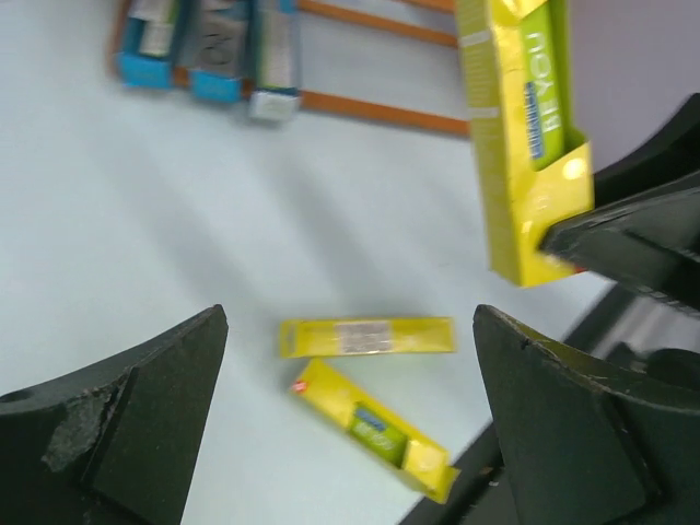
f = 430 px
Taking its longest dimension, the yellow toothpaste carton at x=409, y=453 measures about 0.176 m.
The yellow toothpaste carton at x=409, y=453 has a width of 0.041 m.
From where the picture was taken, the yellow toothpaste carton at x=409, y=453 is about 0.394 m away.
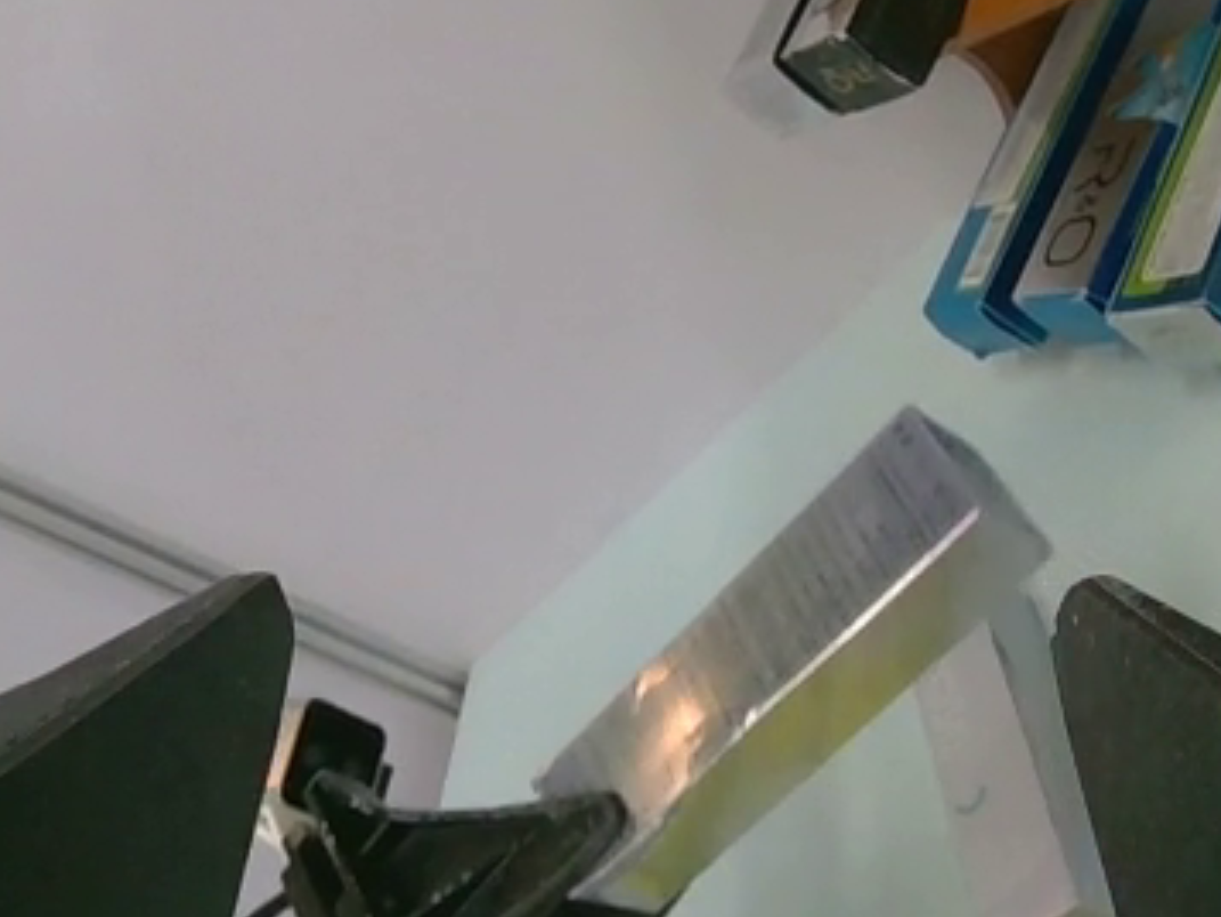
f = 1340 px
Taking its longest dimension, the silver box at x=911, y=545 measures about 0.144 m.
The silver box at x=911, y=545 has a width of 0.054 m.
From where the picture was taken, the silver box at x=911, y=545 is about 0.349 m away.
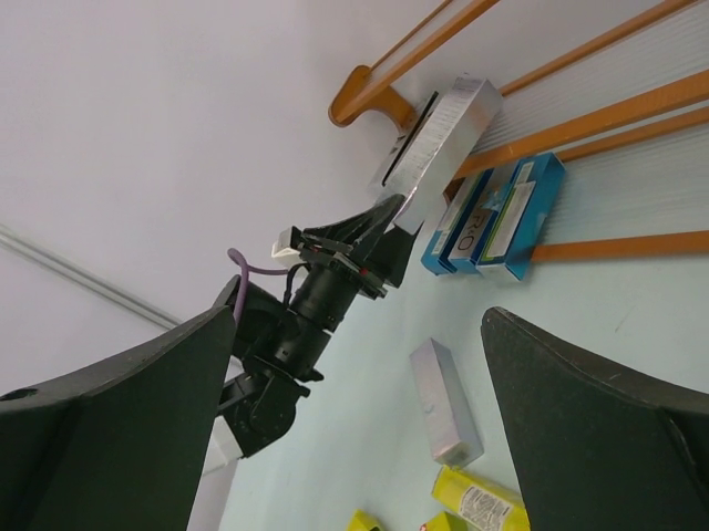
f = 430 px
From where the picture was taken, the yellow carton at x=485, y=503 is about 0.391 m away.
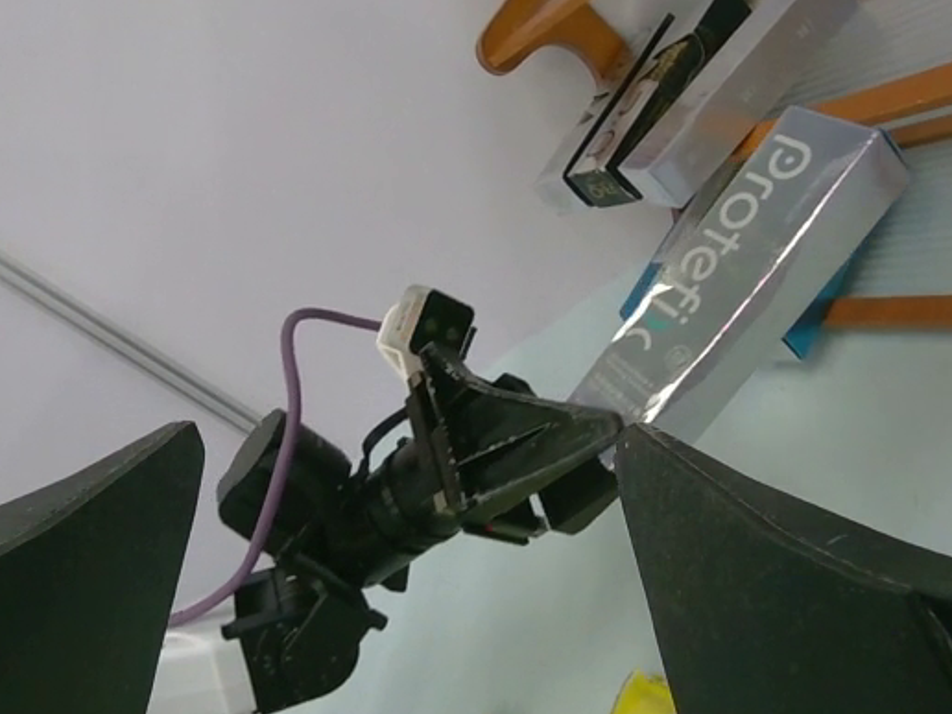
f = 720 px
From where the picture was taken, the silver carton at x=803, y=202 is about 0.279 m away.
